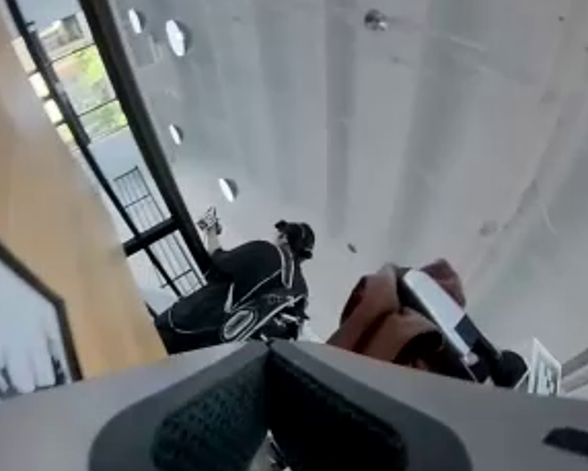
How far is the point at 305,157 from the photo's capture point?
5.775 meters

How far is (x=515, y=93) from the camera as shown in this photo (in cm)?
220.7

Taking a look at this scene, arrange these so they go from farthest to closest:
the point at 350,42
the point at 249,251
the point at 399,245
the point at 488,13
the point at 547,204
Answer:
the point at 399,245
the point at 350,42
the point at 547,204
the point at 488,13
the point at 249,251

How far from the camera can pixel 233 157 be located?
25.486ft

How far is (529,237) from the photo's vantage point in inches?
112.10

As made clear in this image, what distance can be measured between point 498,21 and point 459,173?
64.10 inches

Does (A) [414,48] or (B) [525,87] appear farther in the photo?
(A) [414,48]

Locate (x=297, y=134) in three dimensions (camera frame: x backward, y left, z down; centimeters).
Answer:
(-551.5, -7.1, -184.4)

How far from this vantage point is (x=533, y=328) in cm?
334.7

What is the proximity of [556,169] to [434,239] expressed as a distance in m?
1.997

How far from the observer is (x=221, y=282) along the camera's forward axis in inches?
59.10

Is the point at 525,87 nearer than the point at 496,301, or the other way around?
the point at 525,87

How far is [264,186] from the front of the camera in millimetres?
7680

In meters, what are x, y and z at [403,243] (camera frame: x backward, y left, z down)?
(-4.770, -1.704, 0.147)

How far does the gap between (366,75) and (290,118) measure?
2118 millimetres

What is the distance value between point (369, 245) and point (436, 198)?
2.139 m

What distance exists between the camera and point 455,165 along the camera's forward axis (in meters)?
3.183

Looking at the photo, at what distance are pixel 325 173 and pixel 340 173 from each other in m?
0.409

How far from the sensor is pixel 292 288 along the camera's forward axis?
4.883 ft

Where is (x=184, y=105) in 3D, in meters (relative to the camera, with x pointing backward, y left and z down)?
(-7.654, 2.976, -3.491)

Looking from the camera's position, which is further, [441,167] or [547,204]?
[441,167]

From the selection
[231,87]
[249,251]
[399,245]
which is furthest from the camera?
[231,87]

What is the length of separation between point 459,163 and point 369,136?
137.9cm
